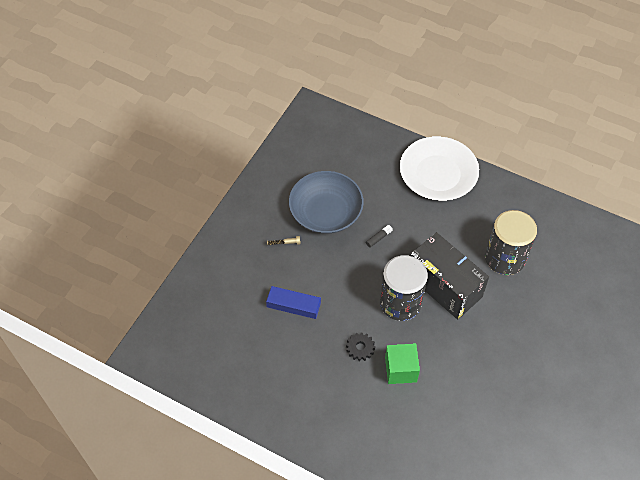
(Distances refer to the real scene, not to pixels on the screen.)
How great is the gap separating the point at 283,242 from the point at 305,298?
13.3 centimetres

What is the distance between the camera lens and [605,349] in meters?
1.571

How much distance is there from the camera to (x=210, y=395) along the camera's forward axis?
1524 millimetres

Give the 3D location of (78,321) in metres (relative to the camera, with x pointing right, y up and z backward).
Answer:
(-0.696, -0.235, -2.608)

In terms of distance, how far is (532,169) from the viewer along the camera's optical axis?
9.509 ft

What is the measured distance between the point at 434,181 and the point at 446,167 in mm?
42

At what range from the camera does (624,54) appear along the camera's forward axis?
316.1cm

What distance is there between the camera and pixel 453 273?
156.1cm

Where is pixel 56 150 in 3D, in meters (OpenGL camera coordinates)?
(-0.853, 0.290, -2.932)

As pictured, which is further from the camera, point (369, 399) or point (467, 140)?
point (467, 140)

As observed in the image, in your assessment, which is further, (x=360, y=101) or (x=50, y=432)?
(x=360, y=101)

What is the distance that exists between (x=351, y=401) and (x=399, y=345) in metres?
0.124

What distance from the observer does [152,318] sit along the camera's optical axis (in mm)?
1600

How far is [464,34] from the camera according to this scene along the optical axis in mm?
3209

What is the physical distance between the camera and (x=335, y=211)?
5.628 feet

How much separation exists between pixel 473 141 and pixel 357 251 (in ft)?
4.583

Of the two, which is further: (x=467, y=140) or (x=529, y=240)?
(x=467, y=140)
